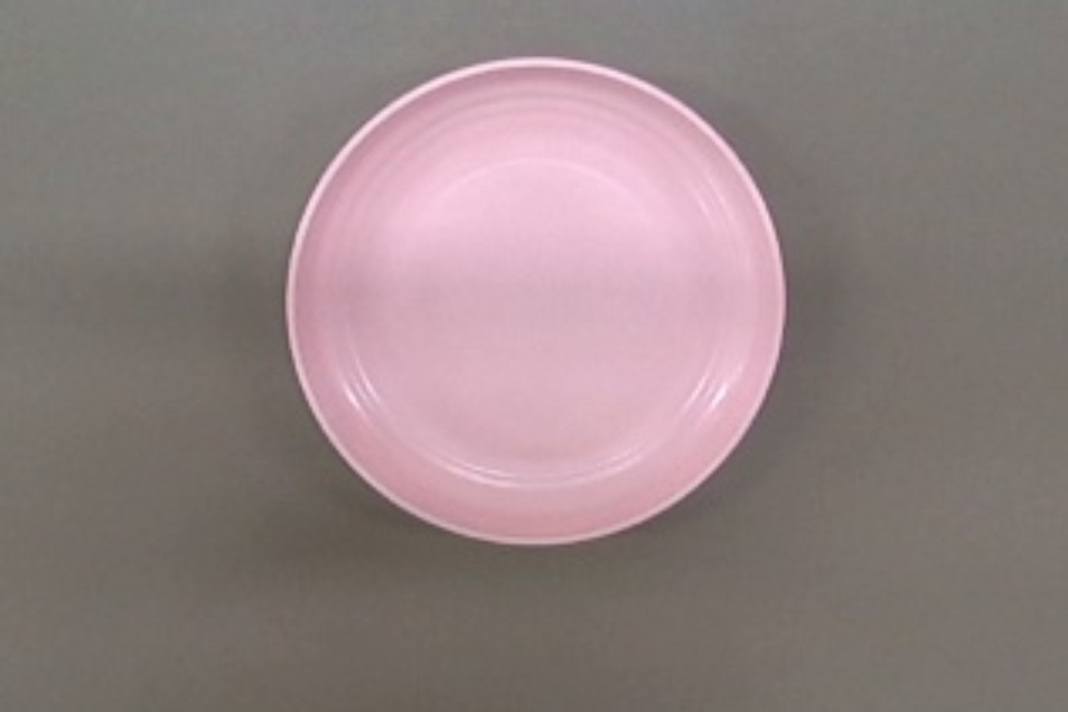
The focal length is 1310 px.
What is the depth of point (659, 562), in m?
0.58
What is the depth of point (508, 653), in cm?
59.2
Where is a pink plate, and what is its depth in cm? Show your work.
Location: (535, 287)
Opposite edges: (290, 302), (784, 302)
Apparent size = 784 − 290 = 494 px
Actual size ≈ 19.7 cm
Depth = focal length × actual size ÷ apparent size = 1310 × 19.7 ÷ 494 = 52.2 cm
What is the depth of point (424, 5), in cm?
50.1
